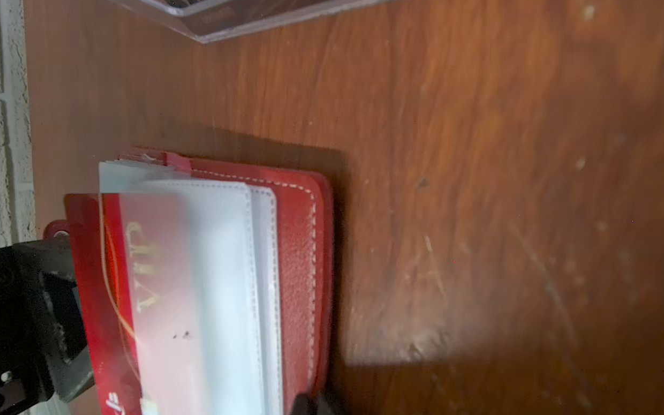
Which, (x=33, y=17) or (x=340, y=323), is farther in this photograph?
(x=33, y=17)

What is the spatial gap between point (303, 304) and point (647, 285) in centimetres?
6.5

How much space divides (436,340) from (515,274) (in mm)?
21

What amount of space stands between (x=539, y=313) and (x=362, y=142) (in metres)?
0.047

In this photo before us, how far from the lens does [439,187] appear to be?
0.236 ft

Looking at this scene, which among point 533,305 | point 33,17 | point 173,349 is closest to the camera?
point 533,305

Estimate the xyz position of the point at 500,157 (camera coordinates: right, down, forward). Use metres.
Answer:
(0.029, -0.008, 0.064)

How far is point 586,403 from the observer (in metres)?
0.059

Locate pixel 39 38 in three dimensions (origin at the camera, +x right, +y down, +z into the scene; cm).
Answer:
(-28.6, -15.5, 33.7)

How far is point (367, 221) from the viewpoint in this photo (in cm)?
8.4

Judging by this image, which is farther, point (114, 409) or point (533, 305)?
point (114, 409)

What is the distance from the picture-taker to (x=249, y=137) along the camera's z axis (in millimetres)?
114

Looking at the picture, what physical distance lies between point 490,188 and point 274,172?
51mm

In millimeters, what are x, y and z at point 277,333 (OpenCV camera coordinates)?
(-15, 31, 95)

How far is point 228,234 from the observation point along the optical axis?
0.098 meters

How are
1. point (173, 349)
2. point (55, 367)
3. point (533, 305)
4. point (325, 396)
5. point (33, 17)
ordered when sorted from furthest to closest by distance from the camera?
point (33, 17), point (55, 367), point (173, 349), point (325, 396), point (533, 305)

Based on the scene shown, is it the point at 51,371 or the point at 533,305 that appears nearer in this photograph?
the point at 533,305

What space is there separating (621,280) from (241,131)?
100 mm

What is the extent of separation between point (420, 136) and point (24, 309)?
7.13 inches

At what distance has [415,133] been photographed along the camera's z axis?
0.075 m

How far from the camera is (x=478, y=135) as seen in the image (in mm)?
66

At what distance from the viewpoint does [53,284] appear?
142 mm

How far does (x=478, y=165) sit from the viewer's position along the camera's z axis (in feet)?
0.219
